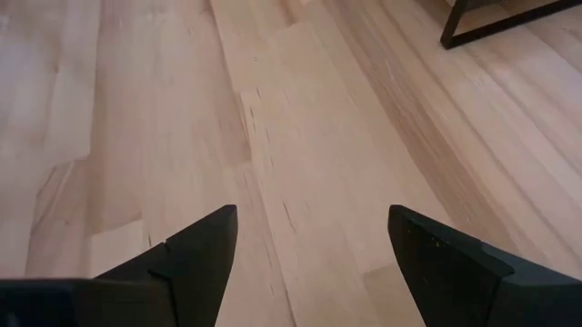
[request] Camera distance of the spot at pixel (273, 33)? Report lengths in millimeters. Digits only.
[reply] 298
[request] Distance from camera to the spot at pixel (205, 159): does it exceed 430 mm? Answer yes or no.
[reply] no
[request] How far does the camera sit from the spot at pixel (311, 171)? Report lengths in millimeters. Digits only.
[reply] 218
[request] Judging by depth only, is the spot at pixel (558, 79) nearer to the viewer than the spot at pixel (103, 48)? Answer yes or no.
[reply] yes
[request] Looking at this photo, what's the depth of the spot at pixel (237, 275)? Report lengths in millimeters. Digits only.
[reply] 191
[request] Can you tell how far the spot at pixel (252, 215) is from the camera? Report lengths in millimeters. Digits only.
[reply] 209
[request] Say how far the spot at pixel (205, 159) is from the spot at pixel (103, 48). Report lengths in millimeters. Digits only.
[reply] 213
